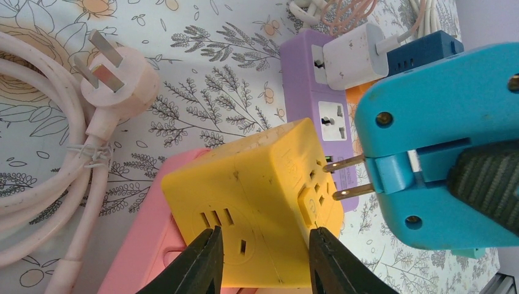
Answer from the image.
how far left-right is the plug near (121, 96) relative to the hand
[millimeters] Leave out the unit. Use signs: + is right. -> -71
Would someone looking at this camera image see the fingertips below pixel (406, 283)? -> no
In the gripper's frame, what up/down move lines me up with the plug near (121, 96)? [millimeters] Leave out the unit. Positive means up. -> 39
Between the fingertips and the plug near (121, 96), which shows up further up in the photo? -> the plug near (121, 96)
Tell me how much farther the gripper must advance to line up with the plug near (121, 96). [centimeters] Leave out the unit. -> 5.6
